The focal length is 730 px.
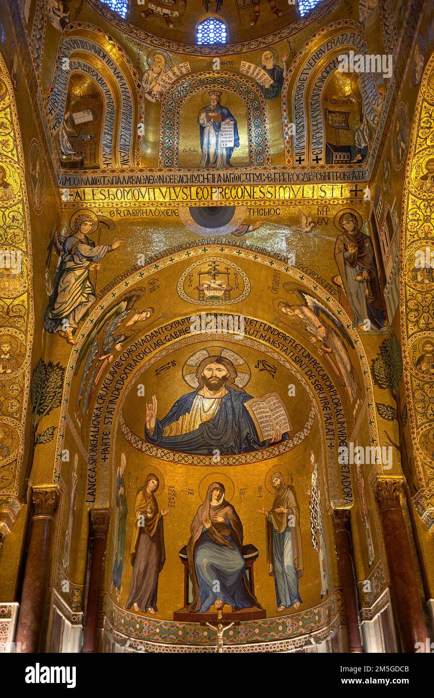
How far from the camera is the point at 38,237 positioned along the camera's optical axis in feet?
40.4

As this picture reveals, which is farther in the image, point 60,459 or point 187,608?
point 187,608

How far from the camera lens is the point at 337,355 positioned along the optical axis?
13719mm

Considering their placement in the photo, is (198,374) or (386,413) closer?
(386,413)

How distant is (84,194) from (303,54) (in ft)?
16.3

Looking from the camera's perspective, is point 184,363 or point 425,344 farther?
point 184,363

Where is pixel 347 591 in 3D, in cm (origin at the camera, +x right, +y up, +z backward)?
(220, -408, -1230)

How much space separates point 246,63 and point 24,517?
939cm

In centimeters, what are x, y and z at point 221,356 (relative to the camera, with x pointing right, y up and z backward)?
(10, -17, -1575)

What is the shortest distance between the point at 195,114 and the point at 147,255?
3169 mm

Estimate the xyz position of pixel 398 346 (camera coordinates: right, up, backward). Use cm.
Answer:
(302, 4, -1218)

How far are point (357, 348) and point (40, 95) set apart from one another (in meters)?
6.86

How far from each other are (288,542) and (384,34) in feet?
31.5

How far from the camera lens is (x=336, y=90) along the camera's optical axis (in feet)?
46.0

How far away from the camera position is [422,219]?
1184 cm

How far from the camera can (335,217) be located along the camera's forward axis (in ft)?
44.6

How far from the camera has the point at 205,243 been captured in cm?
1364

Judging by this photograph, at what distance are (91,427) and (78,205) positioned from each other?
419 cm

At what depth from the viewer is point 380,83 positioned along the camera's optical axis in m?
12.5

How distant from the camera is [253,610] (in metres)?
14.2

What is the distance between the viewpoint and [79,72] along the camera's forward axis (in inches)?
543
